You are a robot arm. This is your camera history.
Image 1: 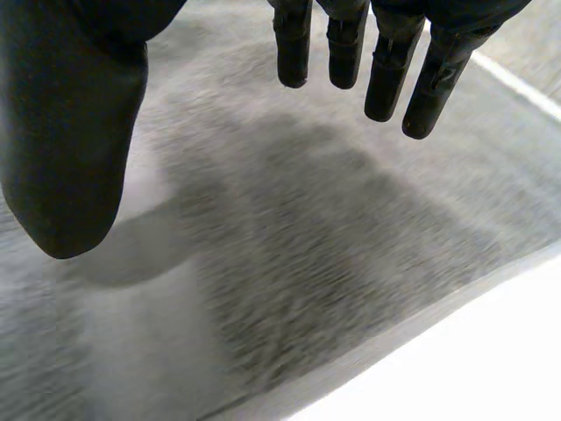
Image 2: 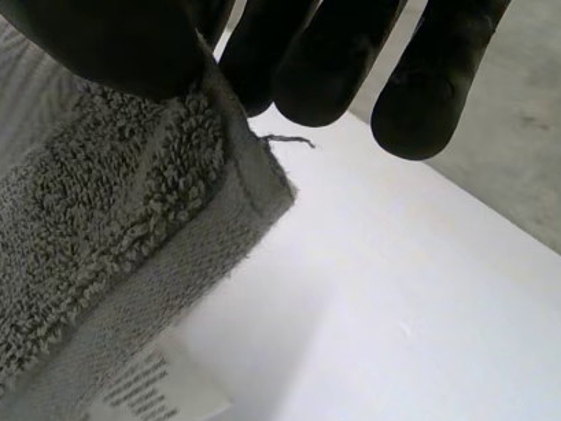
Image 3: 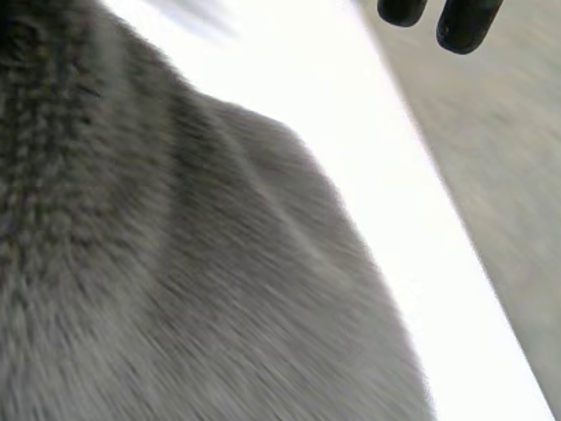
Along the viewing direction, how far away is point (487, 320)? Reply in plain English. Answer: It's roughly 23.3 inches from the lens.
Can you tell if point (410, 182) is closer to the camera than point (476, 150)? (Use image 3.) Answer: yes
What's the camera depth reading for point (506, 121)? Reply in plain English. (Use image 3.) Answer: The camera is 27.0 inches from point (506, 121).
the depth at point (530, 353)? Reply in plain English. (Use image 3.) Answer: The depth is 24.6 inches.
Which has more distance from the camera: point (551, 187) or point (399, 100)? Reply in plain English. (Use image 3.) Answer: Point (399, 100) is deeper.
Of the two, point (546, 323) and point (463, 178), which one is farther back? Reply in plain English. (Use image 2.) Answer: I'd go with point (463, 178).
